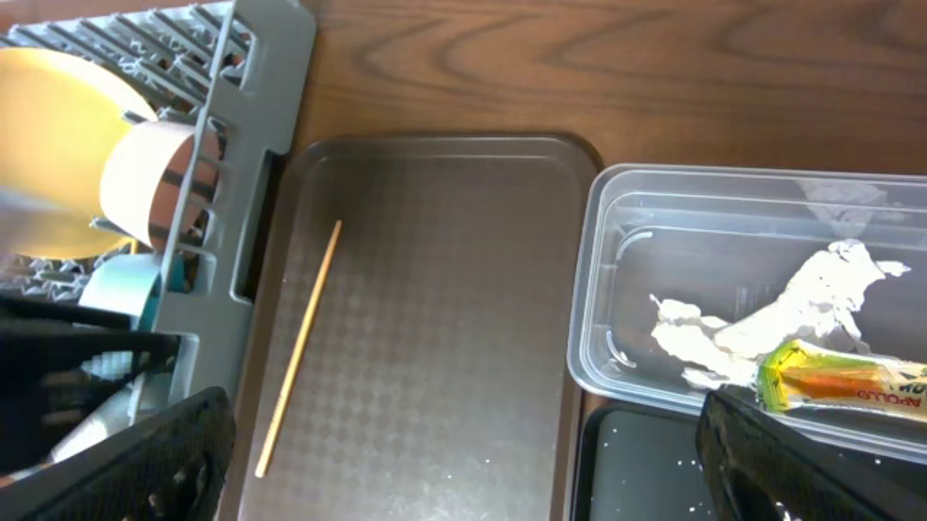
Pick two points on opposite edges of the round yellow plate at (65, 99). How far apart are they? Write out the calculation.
Real span: about 17.7 cm
Edge pixels: (78, 58), (78, 256)
Span in pixels = 256 - 58 = 198 px
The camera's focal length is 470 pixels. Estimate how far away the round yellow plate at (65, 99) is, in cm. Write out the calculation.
Depth = focal length * real span / span in pixels = 470 * 17.7 / 198 = 42.0 cm
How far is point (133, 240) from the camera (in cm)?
45.9
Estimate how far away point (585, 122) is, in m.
0.39
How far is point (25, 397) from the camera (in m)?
0.21
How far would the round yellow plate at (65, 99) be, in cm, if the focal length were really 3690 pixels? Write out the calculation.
Depth = focal length * real span / span in pixels = 3690 * 17.7 / 198 = 329.9 cm
